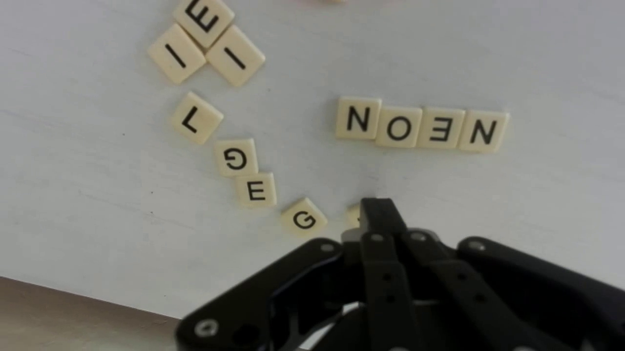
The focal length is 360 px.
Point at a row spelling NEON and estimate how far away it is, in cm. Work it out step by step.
Position in the image: (429, 127)
Edge pixels: (336, 117), (503, 136)
Size in the image = √((503 - 336)² + (136 - 117)²) = 168 px
True size ≈ 7.6 cm
Depth = focal length × true size / size in the image = 360 × 7.6 / 168 = 16.3 cm
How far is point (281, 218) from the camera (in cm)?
19.1
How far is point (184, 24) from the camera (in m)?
0.146
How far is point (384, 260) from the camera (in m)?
0.108
